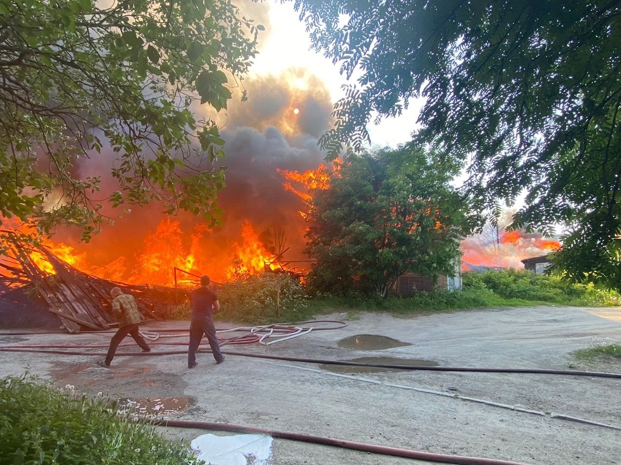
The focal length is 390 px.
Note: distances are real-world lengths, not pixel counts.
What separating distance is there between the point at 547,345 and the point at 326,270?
33.7 ft

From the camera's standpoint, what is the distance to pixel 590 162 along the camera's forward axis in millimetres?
3609

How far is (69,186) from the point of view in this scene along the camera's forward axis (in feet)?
17.7

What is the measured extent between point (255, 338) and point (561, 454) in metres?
7.29

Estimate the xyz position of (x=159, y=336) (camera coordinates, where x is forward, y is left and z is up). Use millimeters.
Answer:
(10680, 4244, -2927)

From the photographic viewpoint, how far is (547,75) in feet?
11.9

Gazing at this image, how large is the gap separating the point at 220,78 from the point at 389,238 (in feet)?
47.2

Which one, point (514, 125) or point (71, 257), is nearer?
point (514, 125)

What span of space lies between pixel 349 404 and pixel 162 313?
11.4 metres

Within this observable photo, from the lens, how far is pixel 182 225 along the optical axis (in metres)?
20.4

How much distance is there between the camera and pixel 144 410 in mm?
4436

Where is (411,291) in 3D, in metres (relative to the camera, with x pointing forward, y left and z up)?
(20.24, -5.19, -3.11)

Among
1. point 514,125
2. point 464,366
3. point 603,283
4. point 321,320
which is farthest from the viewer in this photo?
point 321,320

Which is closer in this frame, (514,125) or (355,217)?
(514,125)

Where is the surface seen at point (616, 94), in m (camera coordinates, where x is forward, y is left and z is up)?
(3.45, -2.58, 1.16)

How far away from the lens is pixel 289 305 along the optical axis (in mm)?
15068

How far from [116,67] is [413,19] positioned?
3.01m

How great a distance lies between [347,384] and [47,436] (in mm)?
4239

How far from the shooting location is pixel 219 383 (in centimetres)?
593

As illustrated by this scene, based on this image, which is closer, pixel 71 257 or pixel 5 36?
pixel 5 36

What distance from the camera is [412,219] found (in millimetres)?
16486

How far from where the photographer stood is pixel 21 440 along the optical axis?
8.05 ft

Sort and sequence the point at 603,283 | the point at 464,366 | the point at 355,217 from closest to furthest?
the point at 603,283 < the point at 464,366 < the point at 355,217
